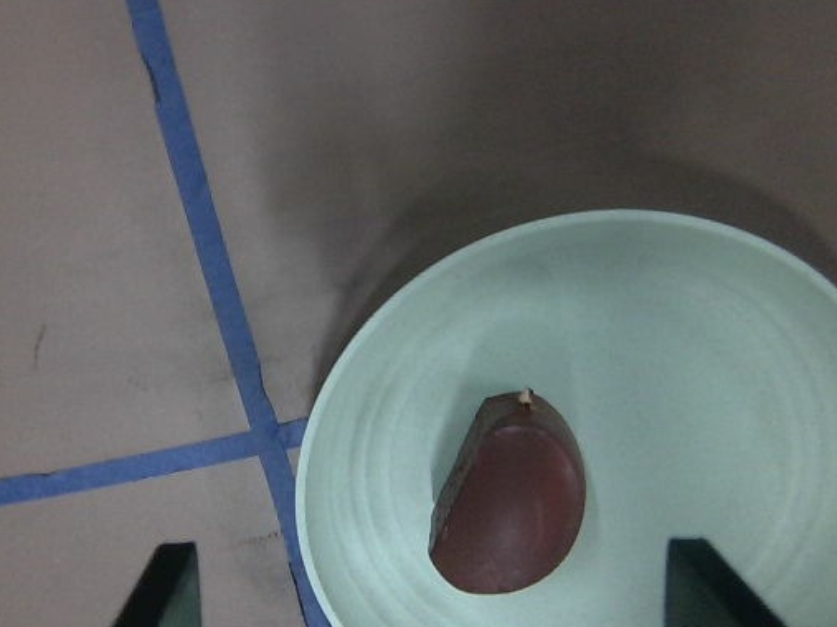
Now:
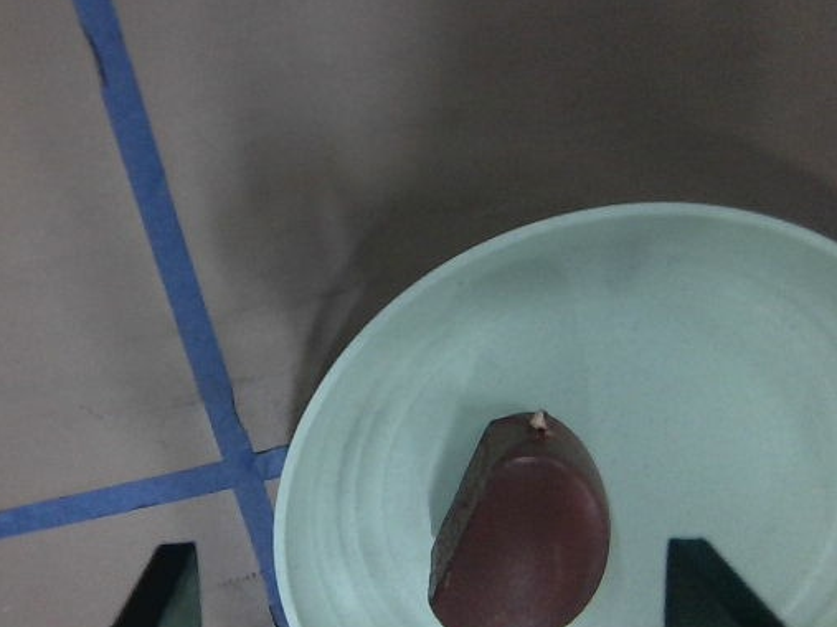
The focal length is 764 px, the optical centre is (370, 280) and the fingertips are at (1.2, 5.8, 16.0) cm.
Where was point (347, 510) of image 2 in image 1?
[358, 476]
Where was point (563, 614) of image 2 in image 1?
[545, 565]
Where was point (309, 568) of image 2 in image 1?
[325, 528]
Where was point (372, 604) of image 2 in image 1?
[379, 560]
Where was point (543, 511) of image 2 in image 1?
[527, 474]
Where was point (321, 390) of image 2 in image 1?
[335, 370]
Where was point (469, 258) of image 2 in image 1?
[466, 254]
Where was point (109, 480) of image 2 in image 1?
[151, 446]
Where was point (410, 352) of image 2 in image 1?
[415, 337]
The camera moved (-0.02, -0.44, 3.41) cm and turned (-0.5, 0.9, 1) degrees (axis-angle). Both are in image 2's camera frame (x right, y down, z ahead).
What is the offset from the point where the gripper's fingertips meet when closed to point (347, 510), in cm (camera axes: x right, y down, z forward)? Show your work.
Match in image 1: (358, 476)
Lens distortion: small
Corrected for the turn = (358, 476) rotated by (0.5, -0.9, -1) degrees = (349, 469)
Parallax in y = 469 - 510 = -41 px
Pixels from centre = 469 - 280 = 189 px
Depth = (focal length × move down - pixels from centre × move ahead) / parallax = (764 × (-0.44) - 189 × 3.41) / (-41) = (-336.16 - 644.49) / (-41) = -980.65 / (-41) = 23.9 cm
Right of the camera = (x - centre x) × depth / focal length = (347 - 370) × 23.9 / 764 = -0.7 cm
Down from the camera = (y - centre y) × depth / focal length = (510 - 280) × 23.9 / 764 = 7.2 cm
From the fingertips = (right, down, depth) - fingertips = (-0.7, 7.2, 23.9) - (1.2, 5.8, 16.0) = (-1.9, 1.4, 7.9) cm
Between the fingers? no
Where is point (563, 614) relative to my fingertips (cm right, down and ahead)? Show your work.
Match in image 1: (545, 565)
Lens distortion: small
Corrected for the turn = (545, 565) rotated by (0.5, -0.9, -1) degrees = (537, 553)
Parallax in y = 553 - 614 = -61 px
Pixels from centre = 553 - 280 = 273 px
Depth = (focal length × move down - pixels from centre × move ahead) / parallax = (764 × (-0.44) - 273 × 3.41) / (-61) = (-336.16 - 930.93) / (-61) = -1267.09 / (-61) = 20.8 cm
Right of the camera = (x - centre x) × depth / focal length = (563 - 370) × 20.8 / 764 = 5.3 cm
Down from the camera = (y - centre y) × depth / focal length = (614 - 280) × 20.8 / 764 = 9.1 cm
From the fingertips = (right, down, depth) - fingertips = (5.3, 9.1, 20.8) - (1.2, 5.8, 16.0) = (4.1, 3.3, 4.8) cm
Between the fingers? no
